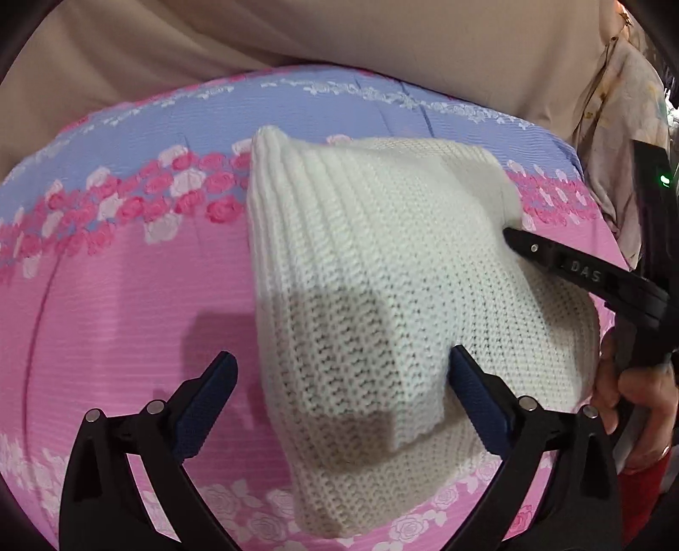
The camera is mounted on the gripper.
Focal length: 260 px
How far back from the lens is the spot at pixel (202, 234)?
=> 0.176 meters
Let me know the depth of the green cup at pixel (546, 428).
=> Not in view
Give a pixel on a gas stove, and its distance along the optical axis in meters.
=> No gas stove in view
Where in the image can you see a pink floral sheet?
=> (127, 305)
